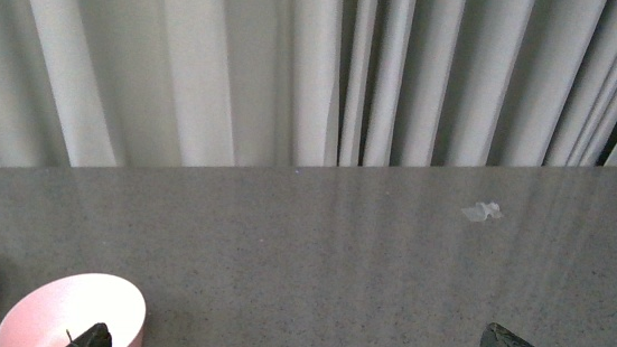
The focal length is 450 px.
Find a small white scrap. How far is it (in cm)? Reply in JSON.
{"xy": [478, 213], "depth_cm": 60.8}
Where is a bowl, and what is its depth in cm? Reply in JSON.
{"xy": [55, 313], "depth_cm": 41.5}
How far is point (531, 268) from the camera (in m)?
0.50
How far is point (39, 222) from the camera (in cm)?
59.4
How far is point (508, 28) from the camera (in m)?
0.59
